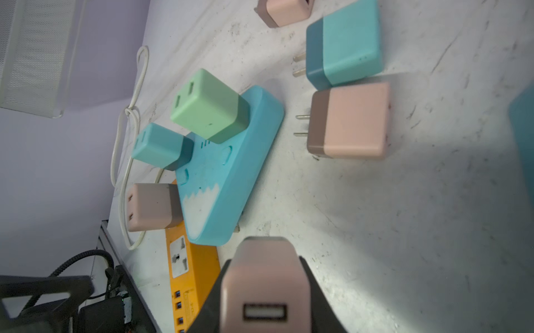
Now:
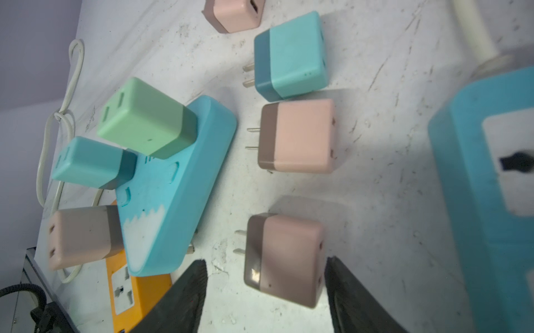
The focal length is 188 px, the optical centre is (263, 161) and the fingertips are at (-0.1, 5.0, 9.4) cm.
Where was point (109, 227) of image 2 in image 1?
[170, 201]
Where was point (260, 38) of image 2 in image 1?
[313, 28]
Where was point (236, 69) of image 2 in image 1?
[285, 60]
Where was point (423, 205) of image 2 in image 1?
[496, 195]
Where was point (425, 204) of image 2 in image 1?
[498, 193]
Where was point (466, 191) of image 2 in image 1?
out of view
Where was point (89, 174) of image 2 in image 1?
[159, 155]
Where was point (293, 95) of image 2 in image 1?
[344, 81]
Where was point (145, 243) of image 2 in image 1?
[201, 216]
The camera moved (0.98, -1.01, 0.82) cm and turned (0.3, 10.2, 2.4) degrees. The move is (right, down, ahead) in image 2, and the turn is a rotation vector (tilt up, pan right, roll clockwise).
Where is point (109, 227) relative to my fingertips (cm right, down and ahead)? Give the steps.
Same point in image 1: (170, 201)
Lens distortion: small
Corrected for the turn = (170, 201) rotated by (-0.3, -10.2, -2.4) degrees = (126, 212)
Shift in x = 126 − 109 = 17 px
Pixels from centre = 126 − 263 = -137 px
Depth = (focal length × move right − pixels from centre × move ahead) / shift = (188 × 0.98 − (-137) × 0.82) / 17 = (184.24 − (-112.34)) / 17 = 296.58 / 17 = 17.4 cm
Right of the camera ≈ -14.3 cm
Down from the camera ≈ 5.7 cm
Offset = (right, down, depth) − fingertips = (-14.3, 5.7, 17.4) − (-0.1, 5.0, 9.4) = (-14.2, 0.7, 8.0) cm
Between the fingers? no
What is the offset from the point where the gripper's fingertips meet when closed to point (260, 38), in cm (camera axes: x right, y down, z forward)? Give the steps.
Same point in image 1: (313, 28)
Lens distortion: small
Corrected for the turn = (313, 28) rotated by (-0.3, -10.2, -2.4) degrees = (273, 32)
Shift in x = 273 − 260 = 13 px
Pixels from centre = 273 − 263 = 10 px
Depth = (focal length × move right − pixels from centre × move ahead) / shift = (188 × 0.98 − 10 × 0.82) / 13 = (184.24 − 8.2) / 13 = 176.04 / 13 = 13.5 cm
Right of the camera ≈ -0.2 cm
Down from the camera ≈ -8.2 cm
Offset = (right, down, depth) − fingertips = (-0.2, -8.2, 13.5) − (-0.1, 5.0, 9.4) = (-0.1, -13.2, 4.1) cm
Between the fingers? no
